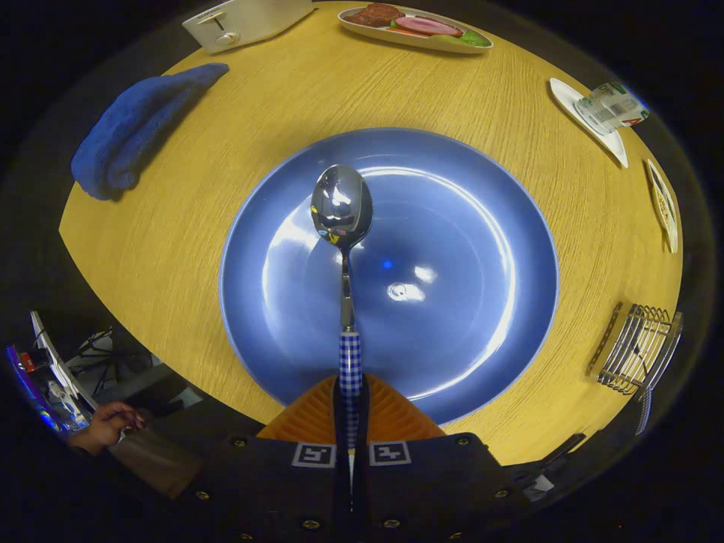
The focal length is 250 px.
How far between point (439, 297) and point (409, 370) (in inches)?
2.27

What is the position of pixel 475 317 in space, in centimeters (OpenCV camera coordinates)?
(7.4, 3.3, 14.6)

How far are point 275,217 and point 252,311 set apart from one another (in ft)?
0.209

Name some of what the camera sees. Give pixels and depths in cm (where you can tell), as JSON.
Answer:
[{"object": "blue plate", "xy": [468, 317], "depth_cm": 14.6}, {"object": "wire holder", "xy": [638, 348]}]

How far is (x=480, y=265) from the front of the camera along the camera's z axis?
14.4 centimetres

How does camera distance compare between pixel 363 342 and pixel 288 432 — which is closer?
pixel 288 432

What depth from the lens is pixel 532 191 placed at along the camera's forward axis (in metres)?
0.149

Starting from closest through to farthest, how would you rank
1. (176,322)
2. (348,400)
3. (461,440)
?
(461,440) < (348,400) < (176,322)

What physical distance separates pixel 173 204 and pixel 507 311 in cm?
26.6

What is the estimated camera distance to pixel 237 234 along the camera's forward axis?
117mm

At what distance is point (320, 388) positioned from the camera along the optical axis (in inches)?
4.52

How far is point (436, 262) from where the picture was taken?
14.5 cm

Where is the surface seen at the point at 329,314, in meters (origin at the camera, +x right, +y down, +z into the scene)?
(-0.019, 0.029, 0.145)

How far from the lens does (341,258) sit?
14.3cm

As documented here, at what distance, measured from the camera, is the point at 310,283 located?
14.4cm

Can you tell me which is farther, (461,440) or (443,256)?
(443,256)

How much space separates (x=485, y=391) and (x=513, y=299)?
2.81 inches

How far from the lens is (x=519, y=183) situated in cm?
12.1
